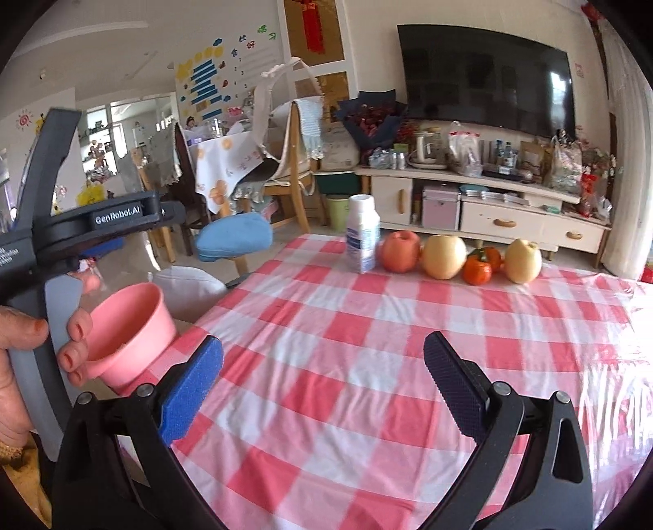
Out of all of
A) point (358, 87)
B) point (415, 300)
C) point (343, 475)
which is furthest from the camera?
point (358, 87)

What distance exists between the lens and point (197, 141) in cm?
118.9

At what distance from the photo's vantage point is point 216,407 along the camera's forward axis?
0.777 ft

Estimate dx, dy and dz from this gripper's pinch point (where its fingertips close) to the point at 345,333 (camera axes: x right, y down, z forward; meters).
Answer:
(0.030, 0.054, 0.200)

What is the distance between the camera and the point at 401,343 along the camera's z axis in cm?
30.1

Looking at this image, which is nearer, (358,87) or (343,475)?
(343,475)

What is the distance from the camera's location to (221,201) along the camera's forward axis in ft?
4.414

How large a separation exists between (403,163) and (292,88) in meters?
1.053

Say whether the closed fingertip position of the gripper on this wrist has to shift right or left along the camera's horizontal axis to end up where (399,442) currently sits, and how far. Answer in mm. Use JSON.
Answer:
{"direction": "right", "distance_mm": 72}

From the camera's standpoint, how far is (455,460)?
0.156m

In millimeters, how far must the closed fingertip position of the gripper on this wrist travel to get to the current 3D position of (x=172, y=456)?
97

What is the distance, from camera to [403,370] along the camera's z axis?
264 mm

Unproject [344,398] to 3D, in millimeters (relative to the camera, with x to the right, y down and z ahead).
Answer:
(23, 143, 242)

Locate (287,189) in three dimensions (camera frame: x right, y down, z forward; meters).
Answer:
(-0.205, -0.450, 1.419)

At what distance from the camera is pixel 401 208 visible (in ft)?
4.617

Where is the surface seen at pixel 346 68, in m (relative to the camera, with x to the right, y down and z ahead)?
(0.163, -1.348, 1.306)

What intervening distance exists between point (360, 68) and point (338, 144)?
59.8cm

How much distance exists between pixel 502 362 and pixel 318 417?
0.766 ft

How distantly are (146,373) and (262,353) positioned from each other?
188mm

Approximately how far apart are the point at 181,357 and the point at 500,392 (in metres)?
0.372

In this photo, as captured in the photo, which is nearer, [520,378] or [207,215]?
[520,378]

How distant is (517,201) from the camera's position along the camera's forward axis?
1.089 metres

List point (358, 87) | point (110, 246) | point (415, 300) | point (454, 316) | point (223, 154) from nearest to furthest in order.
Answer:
1. point (110, 246)
2. point (454, 316)
3. point (415, 300)
4. point (223, 154)
5. point (358, 87)

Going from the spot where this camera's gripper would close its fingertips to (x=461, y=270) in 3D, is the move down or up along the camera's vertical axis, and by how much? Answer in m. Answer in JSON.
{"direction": "up", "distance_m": 0.028}

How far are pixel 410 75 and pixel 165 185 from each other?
1693 millimetres

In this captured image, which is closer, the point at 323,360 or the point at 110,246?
the point at 110,246

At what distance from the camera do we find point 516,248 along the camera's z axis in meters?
0.345
